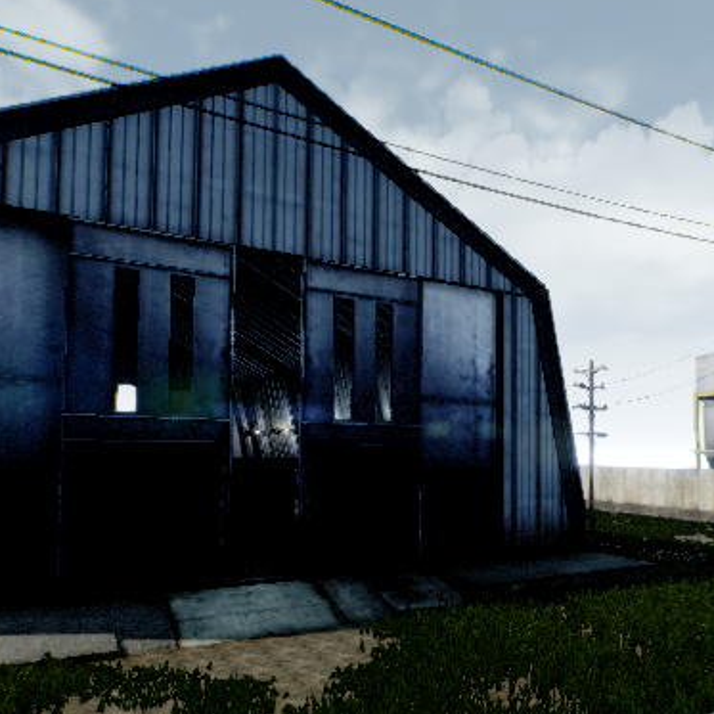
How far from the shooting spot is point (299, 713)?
33.7 ft

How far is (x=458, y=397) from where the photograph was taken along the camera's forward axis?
23113 mm

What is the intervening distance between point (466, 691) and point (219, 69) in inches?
741

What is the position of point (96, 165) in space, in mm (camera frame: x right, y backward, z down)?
(-7372, -18534, -5344)

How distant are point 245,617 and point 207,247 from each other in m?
11.0

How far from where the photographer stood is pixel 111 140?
18.8m

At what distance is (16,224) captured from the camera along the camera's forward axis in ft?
58.5

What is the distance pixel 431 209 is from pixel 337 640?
620 inches

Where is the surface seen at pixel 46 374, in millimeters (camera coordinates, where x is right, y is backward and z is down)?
(-8625, -17568, 567)

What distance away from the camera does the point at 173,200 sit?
19.4m

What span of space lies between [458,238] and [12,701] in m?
19.9

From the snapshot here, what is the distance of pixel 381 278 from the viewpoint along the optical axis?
871 inches

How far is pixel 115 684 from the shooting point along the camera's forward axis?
466 inches

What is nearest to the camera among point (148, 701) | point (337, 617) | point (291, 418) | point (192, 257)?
point (148, 701)

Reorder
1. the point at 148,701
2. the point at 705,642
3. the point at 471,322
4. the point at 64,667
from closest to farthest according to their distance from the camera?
the point at 148,701 < the point at 64,667 < the point at 705,642 < the point at 471,322

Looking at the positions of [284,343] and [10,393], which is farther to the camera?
[284,343]

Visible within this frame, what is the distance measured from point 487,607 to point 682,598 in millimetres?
6128

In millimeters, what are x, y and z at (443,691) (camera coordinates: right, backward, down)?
(1678, -11160, 6496)

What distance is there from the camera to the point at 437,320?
23140 mm

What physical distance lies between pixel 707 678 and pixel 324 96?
65.6 ft

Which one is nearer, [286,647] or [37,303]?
[286,647]

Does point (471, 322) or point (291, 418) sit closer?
point (471, 322)

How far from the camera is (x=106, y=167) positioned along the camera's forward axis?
18649 mm
